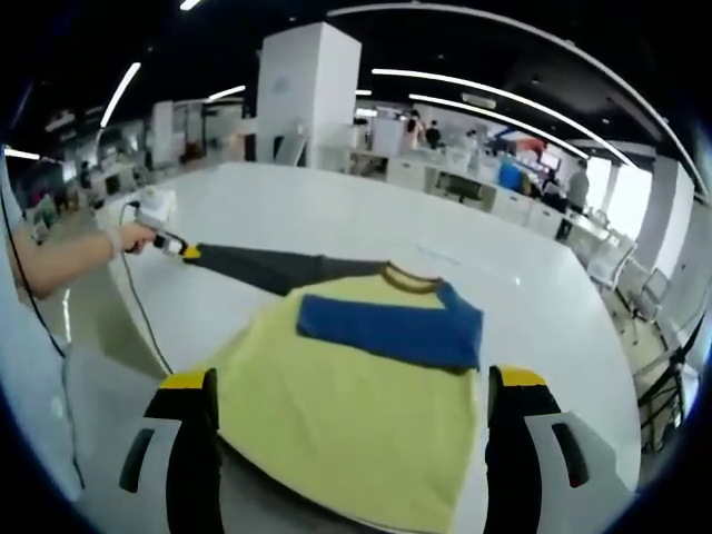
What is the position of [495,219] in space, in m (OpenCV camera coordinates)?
(0.659, -0.220, 0.927)

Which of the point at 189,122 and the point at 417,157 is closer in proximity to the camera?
the point at 417,157

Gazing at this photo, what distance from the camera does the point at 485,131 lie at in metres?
6.326

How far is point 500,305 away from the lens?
431mm

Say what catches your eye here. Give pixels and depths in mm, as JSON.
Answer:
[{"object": "fat white pillar", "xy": [309, 94], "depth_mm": 2269}]

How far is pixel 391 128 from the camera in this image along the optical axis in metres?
2.229

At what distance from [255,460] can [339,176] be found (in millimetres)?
1248

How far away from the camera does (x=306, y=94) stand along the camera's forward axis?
2.282 meters

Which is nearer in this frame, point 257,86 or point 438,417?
point 438,417

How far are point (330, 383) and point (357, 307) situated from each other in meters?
0.149

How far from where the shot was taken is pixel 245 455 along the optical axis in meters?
0.174

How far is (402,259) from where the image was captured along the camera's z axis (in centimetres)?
54.5

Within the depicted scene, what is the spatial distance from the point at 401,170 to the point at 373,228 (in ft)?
6.429

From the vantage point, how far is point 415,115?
12.937 feet

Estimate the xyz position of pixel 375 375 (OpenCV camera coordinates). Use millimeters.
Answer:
(31, 143, 289)

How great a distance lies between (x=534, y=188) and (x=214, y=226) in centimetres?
271.4

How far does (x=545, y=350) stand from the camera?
32.1 cm

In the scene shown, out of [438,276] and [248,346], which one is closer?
[248,346]
